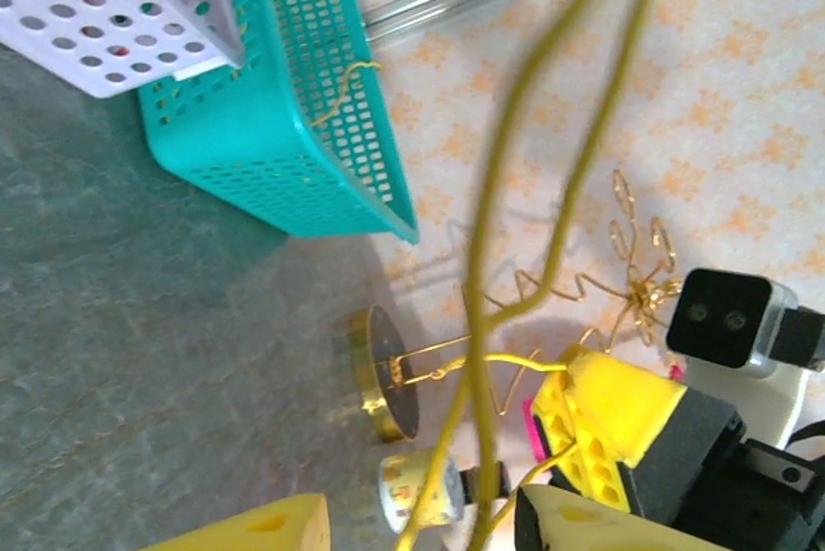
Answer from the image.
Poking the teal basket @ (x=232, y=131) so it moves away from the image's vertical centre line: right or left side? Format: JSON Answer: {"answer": "right"}
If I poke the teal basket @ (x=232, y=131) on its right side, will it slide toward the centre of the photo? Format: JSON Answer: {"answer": "no"}
